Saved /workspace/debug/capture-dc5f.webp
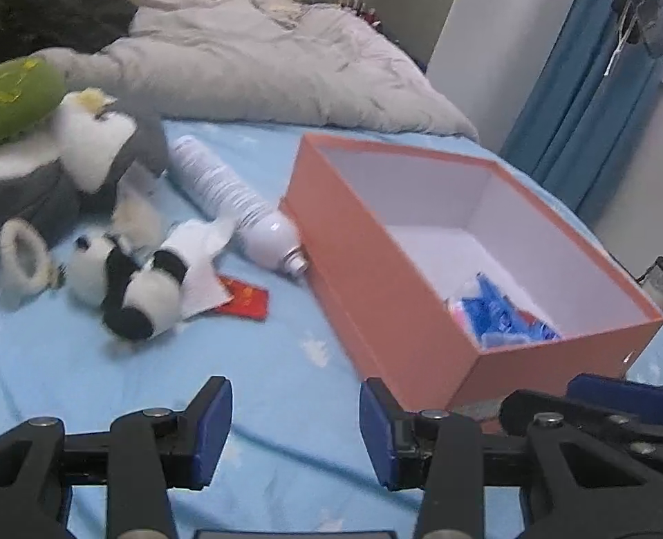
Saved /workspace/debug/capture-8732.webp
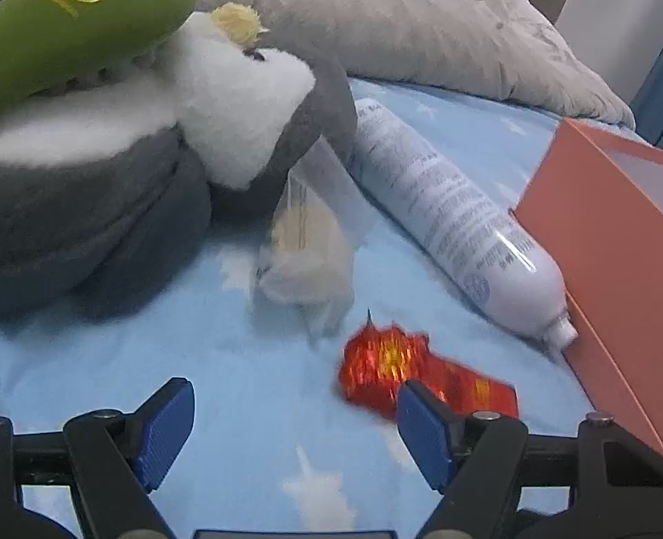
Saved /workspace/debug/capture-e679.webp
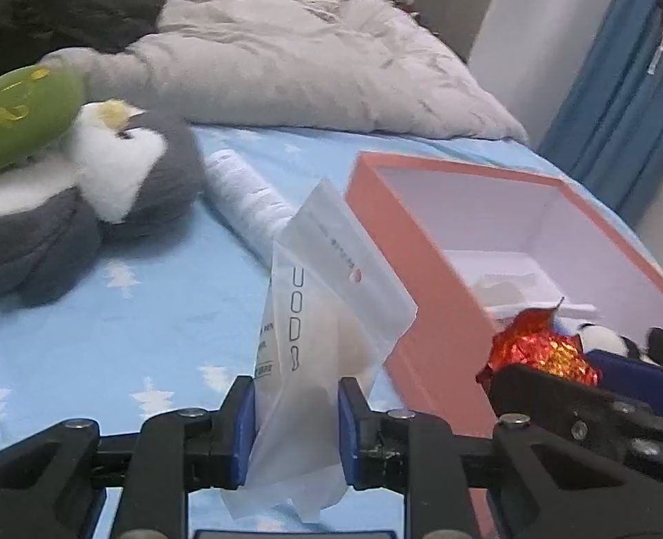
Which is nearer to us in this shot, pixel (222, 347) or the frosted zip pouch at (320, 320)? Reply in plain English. That would be the frosted zip pouch at (320, 320).
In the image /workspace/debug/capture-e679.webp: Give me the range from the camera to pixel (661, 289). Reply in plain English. Approximately 48.0 centimeters.
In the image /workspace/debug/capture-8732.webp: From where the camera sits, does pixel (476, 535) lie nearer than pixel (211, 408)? Yes.
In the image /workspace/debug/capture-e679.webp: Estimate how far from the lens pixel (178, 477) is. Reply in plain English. Estimated at 7.6 centimeters.
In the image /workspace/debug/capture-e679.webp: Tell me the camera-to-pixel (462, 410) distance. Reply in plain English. 34.7 centimeters.
